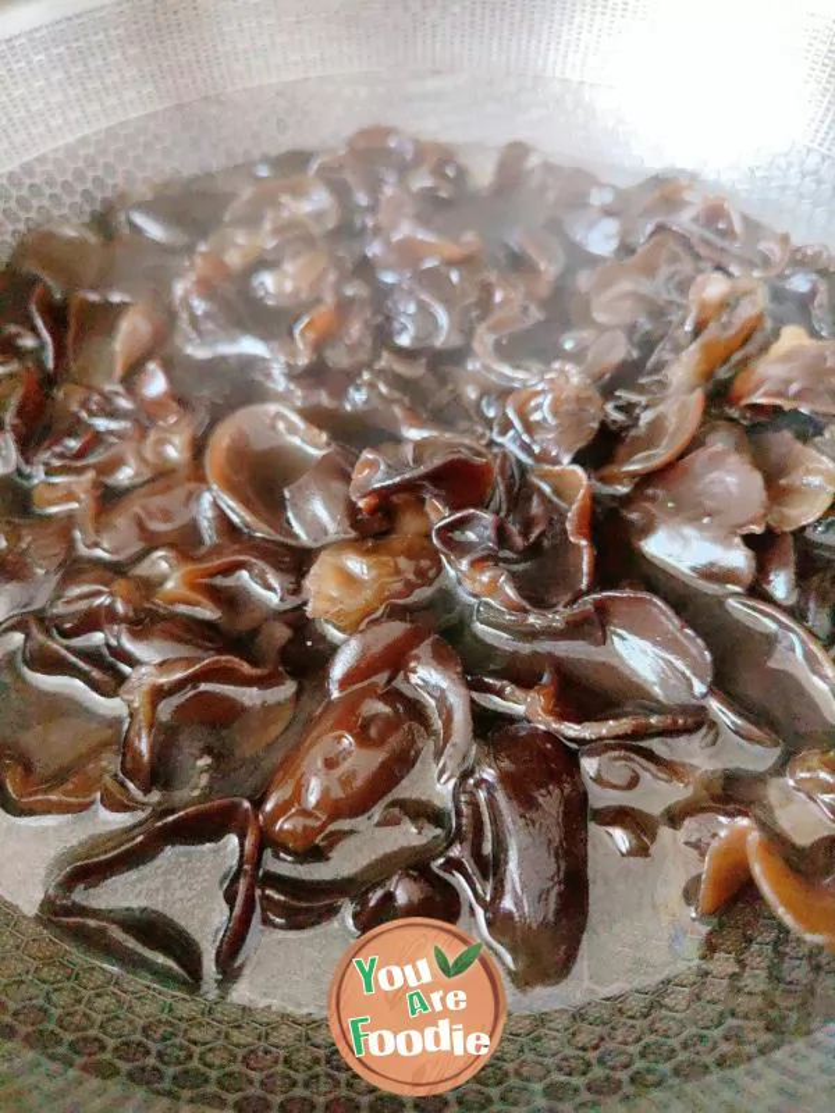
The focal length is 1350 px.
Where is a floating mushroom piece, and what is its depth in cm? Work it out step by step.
Position in the image: (525, 852)
Opposite edges: (514, 726), (536, 982)
Span in the image = sqrt((536 - 514)^2 + (982 - 726)^2) = 257 px
True span ≈ 4.8 cm
Depth = focal length * true span / span in the image = 1350 * 4.8 / 257 = 25.2 cm
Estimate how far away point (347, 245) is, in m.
0.33
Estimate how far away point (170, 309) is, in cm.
32.2
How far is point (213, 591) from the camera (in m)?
0.28
